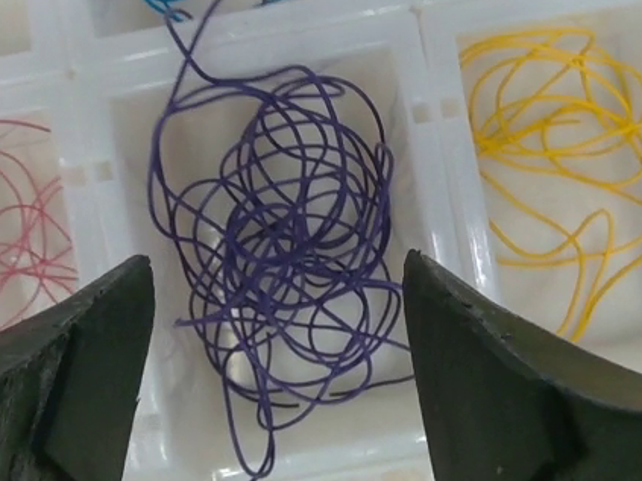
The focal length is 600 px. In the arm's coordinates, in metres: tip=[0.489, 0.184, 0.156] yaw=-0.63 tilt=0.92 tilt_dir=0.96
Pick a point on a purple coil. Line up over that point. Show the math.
Purple coil: at (280, 240)
Where the gripper would land: (288, 243)
Gap right in the image ≈ -0.004 m
Gap up in the image ≈ 0.001 m
Image right, in the arm's axes = (cos(yaw), sin(yaw)) = (cos(-0.63), sin(-0.63)) = (0.808, -0.589)
Image up, in the arm's axes = (-sin(yaw), cos(yaw)) = (0.589, 0.808)
Move = gap right × image right + gap up × image up = -0.004 × (0.808, -0.589) + 0.001 × (0.589, 0.808) = (-0.003, 0.003) m
Target = tip + move = (0.489, 0.184) + (-0.003, 0.003) = (0.486, 0.187) m
Length of the move = √((-0.003)² + 0.003²) = 0.004 m
Lined up to begin with (within 0.02 m)? 0.004 < 0.02, so yes
